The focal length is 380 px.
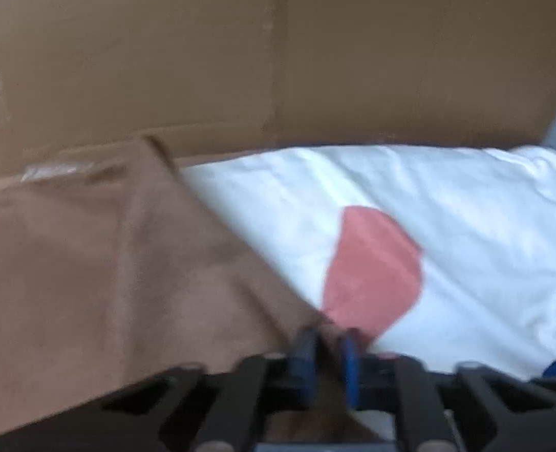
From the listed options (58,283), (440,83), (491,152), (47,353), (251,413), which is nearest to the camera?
(251,413)

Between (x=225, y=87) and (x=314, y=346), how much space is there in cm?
15.7

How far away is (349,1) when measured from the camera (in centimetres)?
16.5

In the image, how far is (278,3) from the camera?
172mm

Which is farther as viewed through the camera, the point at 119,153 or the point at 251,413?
the point at 119,153

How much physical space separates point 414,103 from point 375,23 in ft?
0.188

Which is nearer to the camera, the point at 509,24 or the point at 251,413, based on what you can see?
the point at 251,413

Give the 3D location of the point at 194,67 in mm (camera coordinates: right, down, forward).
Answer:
(-50, -91, 202)

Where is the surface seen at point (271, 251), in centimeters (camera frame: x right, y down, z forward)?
(-0.3, 1.2, 18.9)

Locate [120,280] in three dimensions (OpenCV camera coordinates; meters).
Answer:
(-0.073, 0.024, 0.162)

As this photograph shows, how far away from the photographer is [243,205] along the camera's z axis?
0.208 meters

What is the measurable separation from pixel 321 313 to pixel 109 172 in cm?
15.4

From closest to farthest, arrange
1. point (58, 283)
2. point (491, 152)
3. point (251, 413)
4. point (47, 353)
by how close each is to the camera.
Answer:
1. point (251, 413)
2. point (47, 353)
3. point (58, 283)
4. point (491, 152)

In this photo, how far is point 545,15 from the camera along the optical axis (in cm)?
14.8

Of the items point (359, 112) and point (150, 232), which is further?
point (359, 112)

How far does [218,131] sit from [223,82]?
34 millimetres

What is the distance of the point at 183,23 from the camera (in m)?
0.182

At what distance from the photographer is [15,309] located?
0.160 metres

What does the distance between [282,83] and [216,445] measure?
19.2 centimetres

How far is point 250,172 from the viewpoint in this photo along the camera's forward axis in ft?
0.729

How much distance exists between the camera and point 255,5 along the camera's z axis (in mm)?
174

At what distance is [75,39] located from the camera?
18.3 centimetres

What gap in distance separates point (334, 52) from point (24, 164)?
237mm
